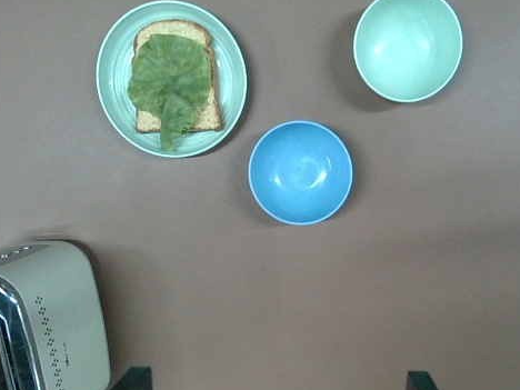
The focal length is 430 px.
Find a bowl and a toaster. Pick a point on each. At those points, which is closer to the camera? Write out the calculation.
Bowl: at (408, 42), depth ≈ 57.1 cm
Toaster: at (26, 316), depth ≈ 47.3 cm
Comparison: 47.3 < 57.1
Closer: toaster
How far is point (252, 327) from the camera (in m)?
0.657
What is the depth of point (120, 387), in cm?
13.3
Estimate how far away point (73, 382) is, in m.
0.546
